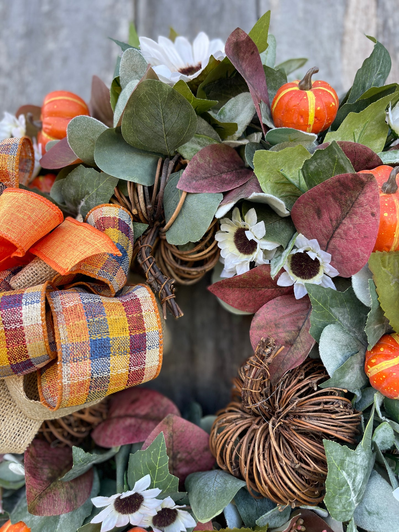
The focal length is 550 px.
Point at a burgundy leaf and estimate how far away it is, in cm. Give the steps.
Location: (341, 219)
Edges: (335, 175), (349, 277)
Size in the image = sqrt((349 - 335)^2 + (277 - 175)^2) = 103 px
Physical size: about 7.2 cm
Depth = focal length * physical size / size in the image = 550 * 7.2 / 103 = 38.4 cm
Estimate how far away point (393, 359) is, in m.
0.387
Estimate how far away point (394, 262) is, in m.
0.395
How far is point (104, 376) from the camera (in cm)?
37.3
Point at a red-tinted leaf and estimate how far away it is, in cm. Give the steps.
Location: (249, 66)
Edges: (234, 29), (264, 132)
Size in the image = sqrt((264 - 234)^2 + (132 - 29)^2) = 107 px
Physical size: about 7.9 cm
Depth = focal length * physical size / size in the image = 550 * 7.9 / 107 = 40.6 cm
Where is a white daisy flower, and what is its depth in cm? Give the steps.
Location: (180, 56)
Edges: (145, 58), (223, 51)
Size in the image = sqrt((223 - 145)^2 + (58 - 51)^2) = 78 px
Physical size: about 6.6 cm
Depth = focal length * physical size / size in the image = 550 * 6.6 / 78 = 46.5 cm
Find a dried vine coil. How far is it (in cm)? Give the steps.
Location: (281, 429)
Edges: (276, 502), (281, 348)
Size in the image = sqrt((281 - 276)^2 + (502 - 348)^2) = 154 px
Physical size: about 11.4 cm
Depth = focal length * physical size / size in the image = 550 * 11.4 / 154 = 40.7 cm
